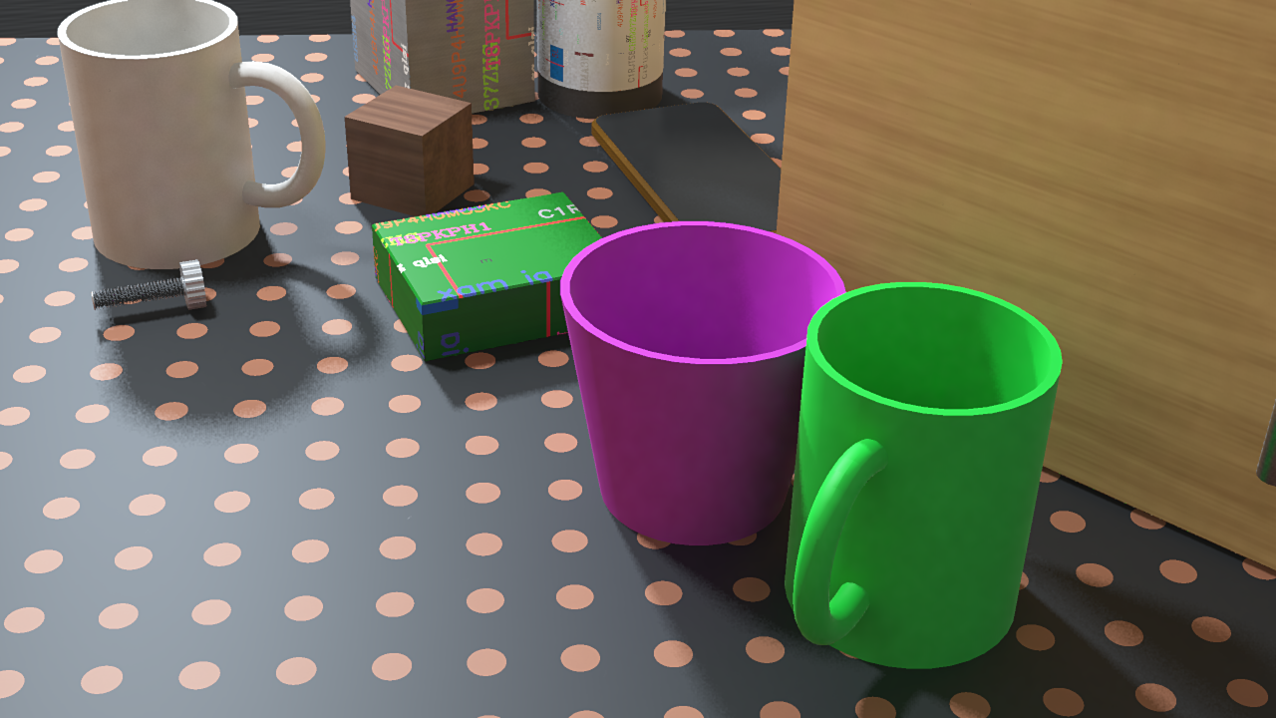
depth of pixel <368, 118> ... 73 cm
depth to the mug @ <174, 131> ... 66 cm
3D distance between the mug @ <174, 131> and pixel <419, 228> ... 10 cm
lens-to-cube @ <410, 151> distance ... 72 cm
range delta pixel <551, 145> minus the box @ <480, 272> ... 16 cm
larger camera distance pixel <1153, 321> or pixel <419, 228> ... pixel <419, 228>
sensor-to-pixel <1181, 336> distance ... 53 cm
